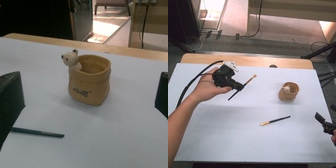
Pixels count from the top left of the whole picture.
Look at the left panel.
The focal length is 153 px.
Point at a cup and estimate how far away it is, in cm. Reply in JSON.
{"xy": [89, 80], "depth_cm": 26.2}
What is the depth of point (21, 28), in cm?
164.2
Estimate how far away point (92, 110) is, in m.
0.293
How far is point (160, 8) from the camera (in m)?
1.312
